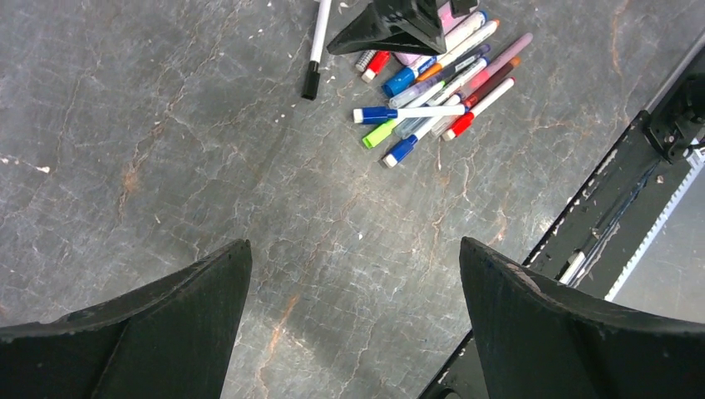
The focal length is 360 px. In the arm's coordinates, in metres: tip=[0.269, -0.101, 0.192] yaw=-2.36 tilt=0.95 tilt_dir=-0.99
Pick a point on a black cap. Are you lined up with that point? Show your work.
Black cap: pixel (309, 93)
Spot straight below the gripper: (300, 229)
Gap right in the image: about 0.007 m
Gap up in the image: about 0.122 m
Image right, in the arm's axes = (cos(yaw), sin(yaw)) = (cos(-2.36), sin(-2.36)) = (-0.710, -0.704)
Image up, in the arm's axes = (-sin(yaw), cos(yaw)) = (0.704, -0.710)
Move = gap right * image right + gap up * image up = 0.007 * (-0.710, -0.704) + 0.122 * (0.704, -0.710) = (0.081, -0.092) m
New position = tip + move = (0.269, -0.101) + (0.081, -0.092) = (0.350, -0.193) m
Length of the move = sqrt(0.081^2 + (-0.092)^2) = 0.123 m
Lined up (within 0.02 m)? 0.123 >= 0.02, so no
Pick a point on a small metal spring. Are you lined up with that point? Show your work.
Small metal spring: pixel (361, 66)
Spot straight below the gripper: (300, 229)
Gap right in the image: about 0.055 m
Gap up in the image: about 0.153 m
Image right, in the arm's axes = (cos(yaw), sin(yaw)) = (cos(-2.36), sin(-2.36)) = (-0.710, -0.704)
Image up, in the arm's axes = (-sin(yaw), cos(yaw)) = (0.704, -0.710)
Move = gap right * image right + gap up * image up = 0.055 * (-0.710, -0.704) + 0.153 * (0.704, -0.710) = (0.069, -0.147) m
New position = tip + move = (0.269, -0.101) + (0.069, -0.147) = (0.338, -0.248) m
Length of the move = sqrt(0.069^2 + (-0.147)^2) = 0.162 m
Lined up (within 0.02 m)? 0.162 >= 0.02, so no
